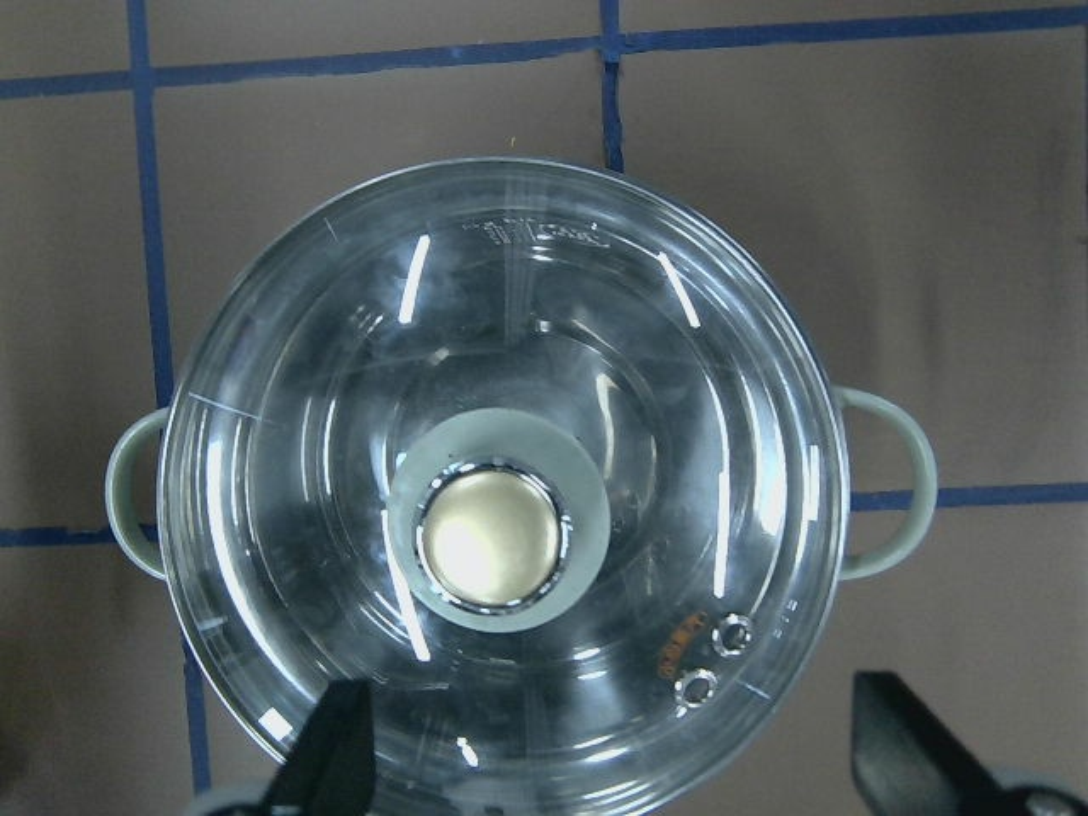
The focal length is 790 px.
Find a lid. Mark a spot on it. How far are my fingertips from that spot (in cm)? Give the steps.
Where the fingertips would meet: at (605, 692), depth: about 16.0 cm
Lid: at (504, 458), depth: about 22.6 cm
Forward = object depth - fingertip depth = 22.6 - 16.0 = 6.6 cm
Right of the fingertips: about -2.4 cm
Down from the fingertips: about -4.3 cm
Total distance = sqrt(forward^2 + right^2 + down^2) = sqrt(6.6^2 + (-2.4)^2 + (-4.3)^2) = 8.2 cm
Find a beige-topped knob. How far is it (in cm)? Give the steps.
Pixel: (488, 527)
Opposite edges: (420, 538), (561, 538)
Size in pixels = 561 - 420 = 141 px
Physical size: about 3.9 cm
Distance = focal length * physical size / size in pixels = 790 * 3.9 / 141 = 21.9 cm
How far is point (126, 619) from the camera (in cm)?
43.1
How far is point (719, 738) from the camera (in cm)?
28.4
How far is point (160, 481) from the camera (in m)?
0.283
